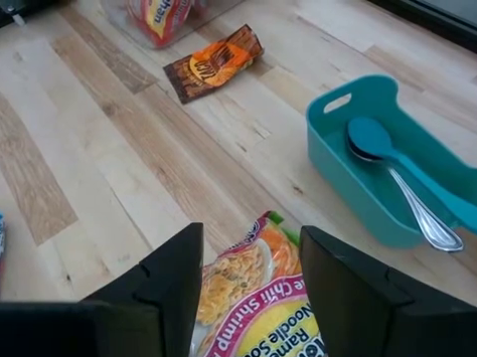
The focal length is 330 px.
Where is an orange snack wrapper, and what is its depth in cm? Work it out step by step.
Position in the image: (205, 69)
Opposite edges: (174, 87), (258, 42)
Size in the image = sqrt((258 - 174)^2 + (87 - 42)^2) = 95 px
Actual size: about 11.9 cm
Distance = focal length * actual size / size in the image = 330 * 11.9 / 95 = 41.3 cm
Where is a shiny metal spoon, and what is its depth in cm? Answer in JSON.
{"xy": [445, 240], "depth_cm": 22.0}
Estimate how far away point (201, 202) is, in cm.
33.0
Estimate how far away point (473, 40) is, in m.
0.40
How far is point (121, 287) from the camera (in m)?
0.06
